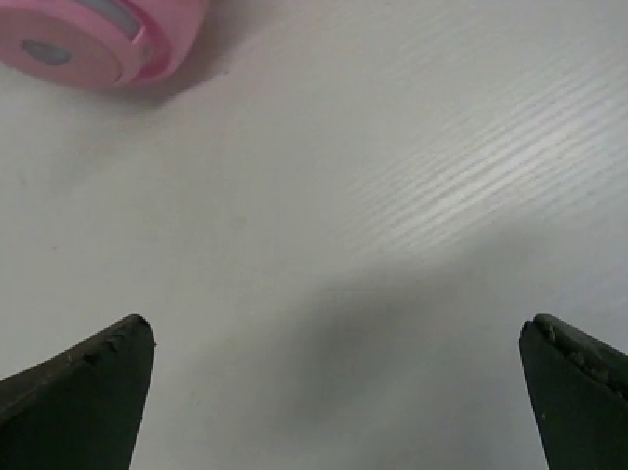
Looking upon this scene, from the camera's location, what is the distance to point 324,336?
262mm

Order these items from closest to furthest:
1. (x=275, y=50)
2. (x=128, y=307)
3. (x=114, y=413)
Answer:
(x=114, y=413), (x=275, y=50), (x=128, y=307)

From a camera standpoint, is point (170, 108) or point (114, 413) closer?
point (114, 413)

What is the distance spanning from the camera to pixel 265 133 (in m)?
0.267

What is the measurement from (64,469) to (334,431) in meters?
0.173

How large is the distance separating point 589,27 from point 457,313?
4.86 inches

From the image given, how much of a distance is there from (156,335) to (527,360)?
0.187 metres

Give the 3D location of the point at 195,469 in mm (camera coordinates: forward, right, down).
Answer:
(280, -54, 106)

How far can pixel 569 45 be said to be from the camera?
232 mm

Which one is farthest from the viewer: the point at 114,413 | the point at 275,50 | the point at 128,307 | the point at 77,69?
the point at 128,307

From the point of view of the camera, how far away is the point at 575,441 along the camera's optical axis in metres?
0.113

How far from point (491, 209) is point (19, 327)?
23.1 centimetres

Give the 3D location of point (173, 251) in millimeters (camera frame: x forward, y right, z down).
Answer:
(281, -63, 7)

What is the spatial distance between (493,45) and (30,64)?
0.182 m

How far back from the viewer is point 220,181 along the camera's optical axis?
0.898 feet

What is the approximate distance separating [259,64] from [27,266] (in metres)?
0.150

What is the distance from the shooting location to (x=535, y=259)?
0.238m

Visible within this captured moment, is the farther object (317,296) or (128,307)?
(128,307)

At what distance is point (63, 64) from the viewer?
0.238 m

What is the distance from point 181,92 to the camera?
27.8 centimetres

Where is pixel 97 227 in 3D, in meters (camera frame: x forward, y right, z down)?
(0.291, -0.101, -0.003)

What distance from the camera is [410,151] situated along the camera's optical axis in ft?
0.821
